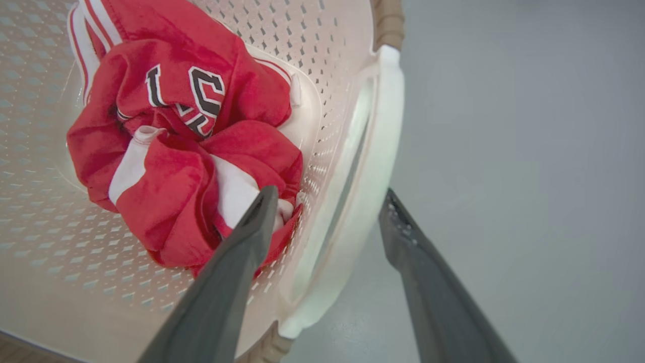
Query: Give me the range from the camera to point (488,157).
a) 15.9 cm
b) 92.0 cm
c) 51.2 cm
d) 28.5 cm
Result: d) 28.5 cm
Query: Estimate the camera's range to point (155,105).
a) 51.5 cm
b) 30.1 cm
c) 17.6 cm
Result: c) 17.6 cm
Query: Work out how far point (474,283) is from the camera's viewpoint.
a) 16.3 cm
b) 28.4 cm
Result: b) 28.4 cm
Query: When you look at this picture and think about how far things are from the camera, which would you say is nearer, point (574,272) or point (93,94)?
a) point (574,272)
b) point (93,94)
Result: b) point (93,94)
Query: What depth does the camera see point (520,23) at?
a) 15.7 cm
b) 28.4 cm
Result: b) 28.4 cm
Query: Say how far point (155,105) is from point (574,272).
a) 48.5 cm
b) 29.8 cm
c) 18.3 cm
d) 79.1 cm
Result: a) 48.5 cm
